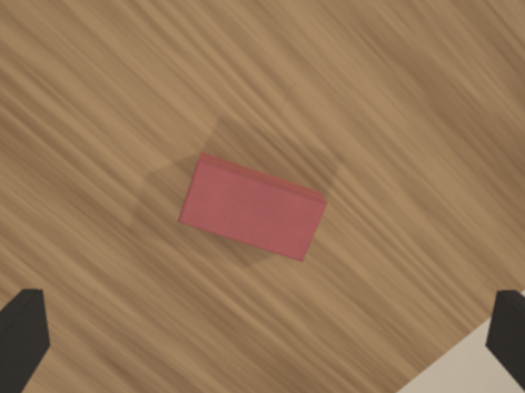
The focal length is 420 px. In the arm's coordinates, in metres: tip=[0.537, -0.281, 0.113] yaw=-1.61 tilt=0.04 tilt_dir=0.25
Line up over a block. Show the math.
Block: at (251, 207)
Spot straight below the gripper: (253, 193)
Gap right in the picture ≈ -0.001 m
Gap up in the picture ≈ -0.007 m
Picture right, in the arm's axes = (cos(yaw), sin(yaw)) = (cos(-1.61), sin(-1.61)) = (-0.039, -0.999)
Picture up, in the arm's axes = (-sin(yaw), cos(yaw)) = (0.999, -0.039)
Move = gap right * picture right + gap up * picture up = -0.001 * (-0.039, -0.999) + (-0.007) * (0.999, -0.039) = (-0.007, 0.001) m
New position = tip + move = (0.537, -0.281) + (-0.007, 0.001) = (0.530, -0.280) m
Distance to move = sqrt((-0.007)^2 + 0.001^2) = 0.007 m
Lined up before the move (within 0.02 m)? 0.007 < 0.02, so yes
